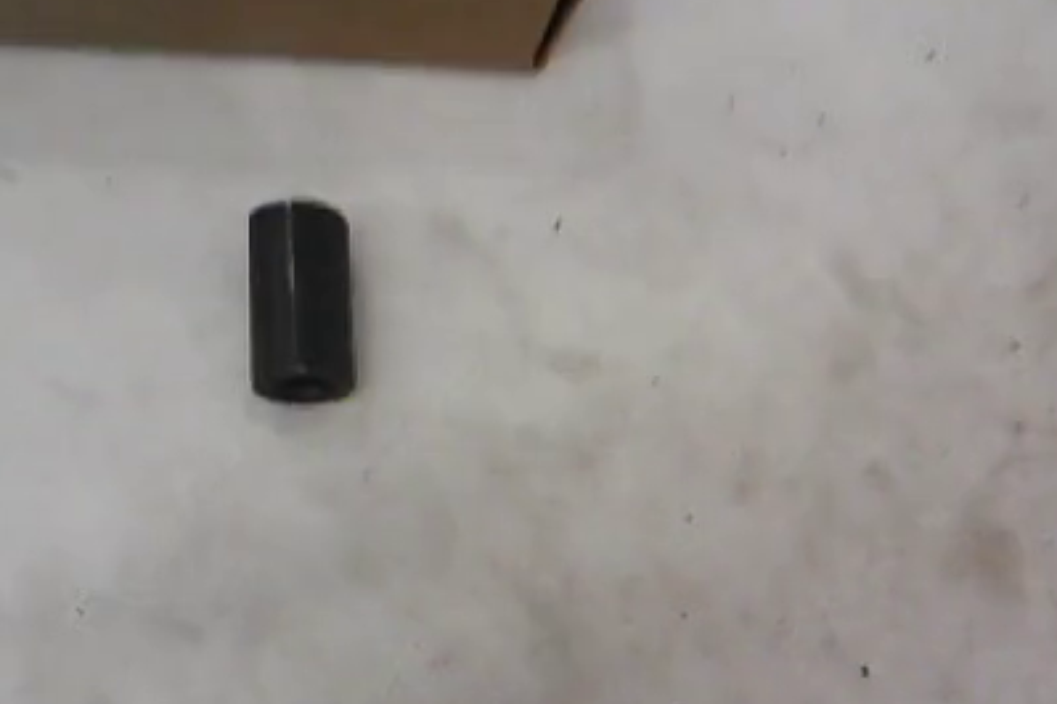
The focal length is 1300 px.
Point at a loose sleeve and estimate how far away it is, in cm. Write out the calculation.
Location: (298, 303)
Opposite edges: (303, 202), (303, 403)
Size in pixels = 403 - 202 = 201 px
Actual size ≈ 3.5 cm
Depth = focal length * actual size / size in pixels = 1300 * 3.5 / 201 = 22.6 cm
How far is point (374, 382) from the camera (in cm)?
23.5
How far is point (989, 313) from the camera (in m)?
0.28
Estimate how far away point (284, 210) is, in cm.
22.5
